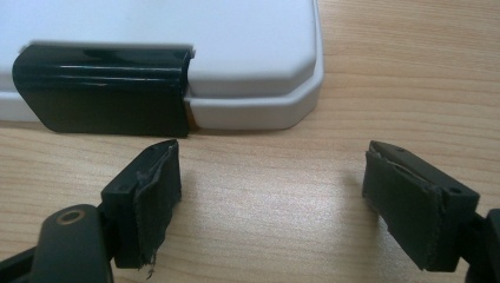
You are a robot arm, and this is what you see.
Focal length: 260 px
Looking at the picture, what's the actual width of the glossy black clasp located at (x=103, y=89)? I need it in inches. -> 1.6in
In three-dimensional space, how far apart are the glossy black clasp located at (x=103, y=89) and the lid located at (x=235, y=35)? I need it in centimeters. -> 5.8cm
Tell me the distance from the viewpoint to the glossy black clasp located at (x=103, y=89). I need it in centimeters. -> 10.2cm
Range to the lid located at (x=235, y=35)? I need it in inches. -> 4.3in
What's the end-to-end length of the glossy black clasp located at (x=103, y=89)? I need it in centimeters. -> 6.8cm
